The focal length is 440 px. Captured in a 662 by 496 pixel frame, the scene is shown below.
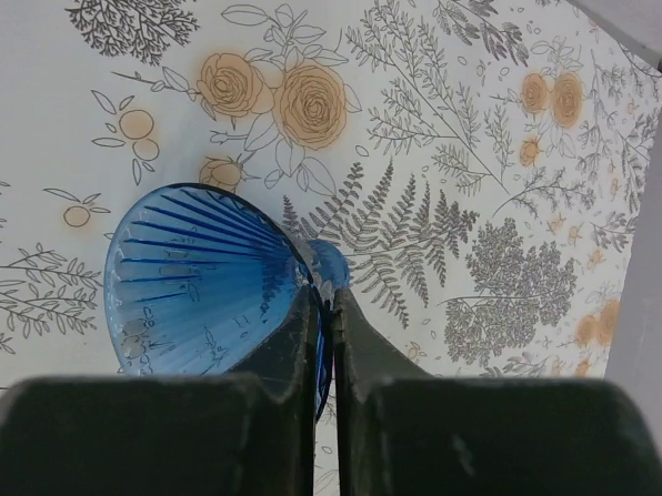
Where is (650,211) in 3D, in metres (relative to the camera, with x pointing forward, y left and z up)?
(0.432, -0.321, 0.037)

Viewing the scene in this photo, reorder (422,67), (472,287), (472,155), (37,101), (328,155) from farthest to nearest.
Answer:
(472,287), (472,155), (422,67), (328,155), (37,101)

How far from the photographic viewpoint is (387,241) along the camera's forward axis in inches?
9.75

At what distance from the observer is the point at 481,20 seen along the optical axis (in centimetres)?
25.9

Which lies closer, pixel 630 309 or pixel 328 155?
pixel 328 155

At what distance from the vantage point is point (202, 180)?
7.37 inches

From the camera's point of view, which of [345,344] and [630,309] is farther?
[630,309]

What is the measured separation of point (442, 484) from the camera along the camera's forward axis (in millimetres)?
29

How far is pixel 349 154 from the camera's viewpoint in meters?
0.225

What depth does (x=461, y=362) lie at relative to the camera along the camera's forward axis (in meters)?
0.300

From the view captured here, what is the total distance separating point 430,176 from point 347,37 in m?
0.091

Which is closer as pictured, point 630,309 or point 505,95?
point 505,95

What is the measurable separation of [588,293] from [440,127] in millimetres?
233

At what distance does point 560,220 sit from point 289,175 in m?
0.237

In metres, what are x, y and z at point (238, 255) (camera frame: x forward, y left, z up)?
(0.183, 0.039, -0.003)

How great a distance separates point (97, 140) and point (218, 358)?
9.9cm

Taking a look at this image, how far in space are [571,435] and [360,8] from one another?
0.742ft

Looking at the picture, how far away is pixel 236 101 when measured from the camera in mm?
189

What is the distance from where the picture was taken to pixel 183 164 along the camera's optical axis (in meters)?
0.182

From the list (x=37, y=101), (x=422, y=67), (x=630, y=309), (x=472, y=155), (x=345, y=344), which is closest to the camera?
(x=345, y=344)

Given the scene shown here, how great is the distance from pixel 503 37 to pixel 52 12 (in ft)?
0.801

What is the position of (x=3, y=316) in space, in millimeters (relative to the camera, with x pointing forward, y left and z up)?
(157, 119, -25)

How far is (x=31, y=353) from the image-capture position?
16.4 cm
